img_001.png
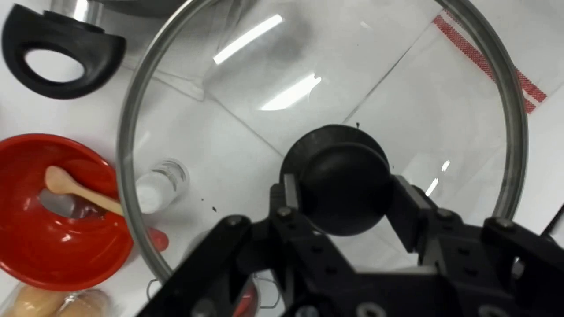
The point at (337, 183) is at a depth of 158 millimeters.
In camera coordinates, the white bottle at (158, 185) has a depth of 284 millimeters.
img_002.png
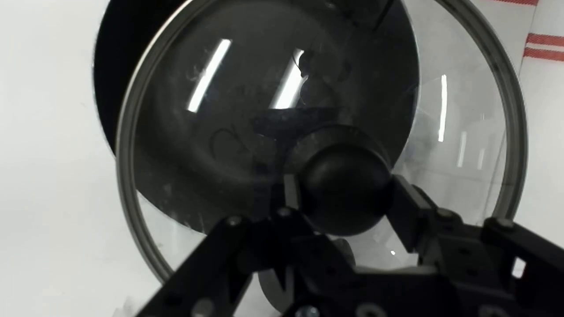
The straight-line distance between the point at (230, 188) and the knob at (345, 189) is 89 millimeters.
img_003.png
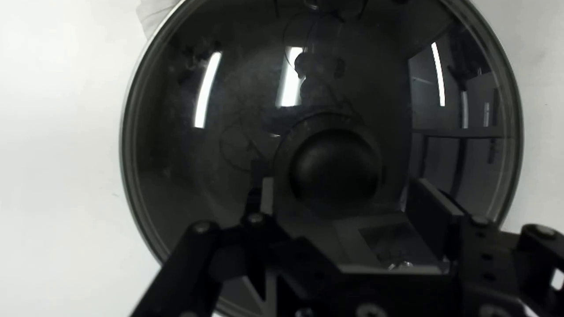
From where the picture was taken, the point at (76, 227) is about 344 millimeters away.
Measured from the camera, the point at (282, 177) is 214 millimeters away.
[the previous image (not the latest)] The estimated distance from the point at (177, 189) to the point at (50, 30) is 277 millimeters.
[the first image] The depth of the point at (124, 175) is 203 millimeters.
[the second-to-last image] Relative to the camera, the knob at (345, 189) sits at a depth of 159 millimeters.
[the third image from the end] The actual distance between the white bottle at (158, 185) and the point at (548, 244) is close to 265 millimeters.
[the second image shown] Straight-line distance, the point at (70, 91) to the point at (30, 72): 47 millimeters.
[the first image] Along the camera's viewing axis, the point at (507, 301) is 76 millimeters out.
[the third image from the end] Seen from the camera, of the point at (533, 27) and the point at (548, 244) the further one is the point at (533, 27).
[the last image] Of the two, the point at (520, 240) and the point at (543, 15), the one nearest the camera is the point at (520, 240).
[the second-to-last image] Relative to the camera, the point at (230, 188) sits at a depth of 218 millimeters.
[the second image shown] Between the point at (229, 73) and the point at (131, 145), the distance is 76 millimeters.
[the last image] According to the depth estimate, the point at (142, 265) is 351 millimeters from the camera.
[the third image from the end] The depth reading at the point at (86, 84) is 250 millimeters.
